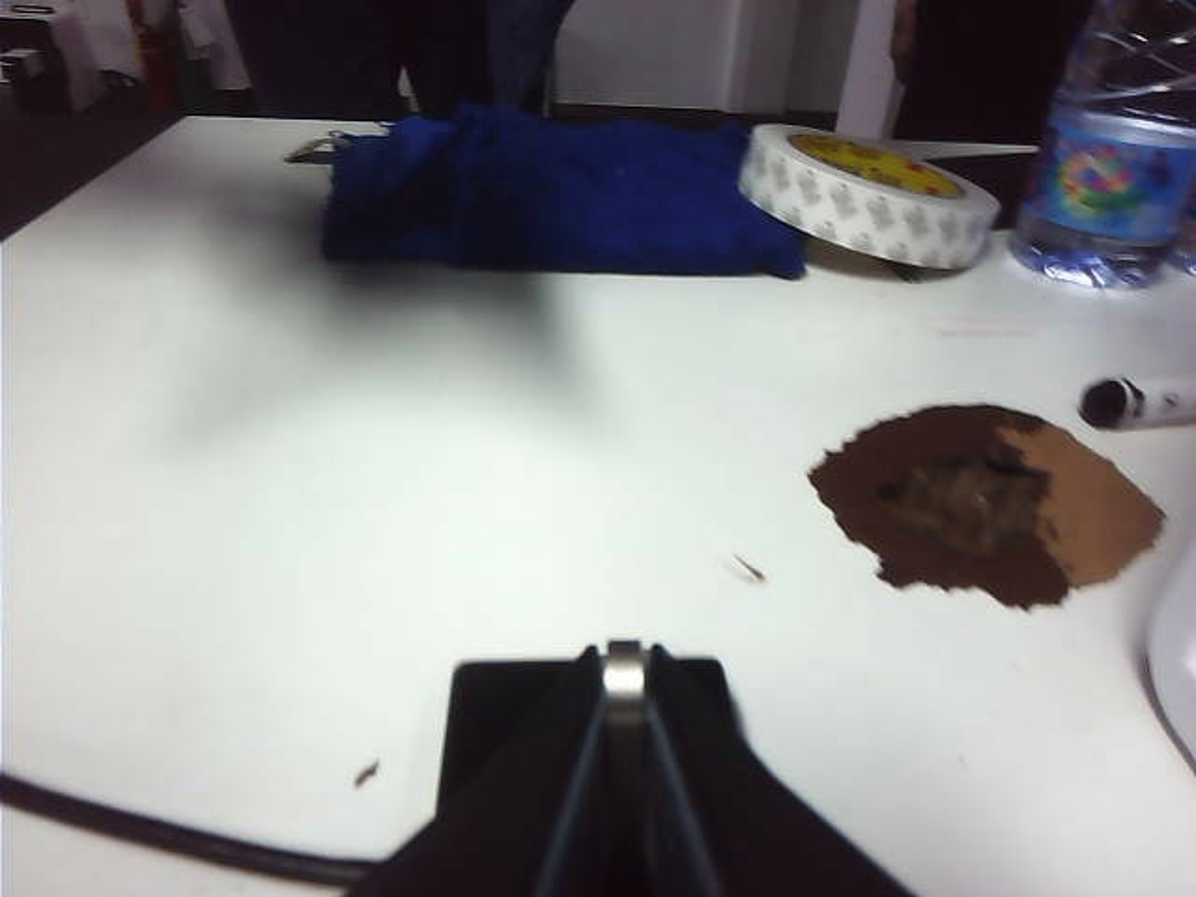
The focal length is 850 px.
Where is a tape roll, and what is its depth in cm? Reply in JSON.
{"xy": [871, 195], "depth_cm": 33.6}
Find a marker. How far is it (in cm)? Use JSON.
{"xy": [1139, 398], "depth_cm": 26.3}
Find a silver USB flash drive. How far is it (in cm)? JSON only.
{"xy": [623, 658], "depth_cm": 9.4}
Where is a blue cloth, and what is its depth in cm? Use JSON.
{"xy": [561, 185], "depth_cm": 37.5}
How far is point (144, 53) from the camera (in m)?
3.191
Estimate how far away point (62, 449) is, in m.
0.232
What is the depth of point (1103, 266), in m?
0.362
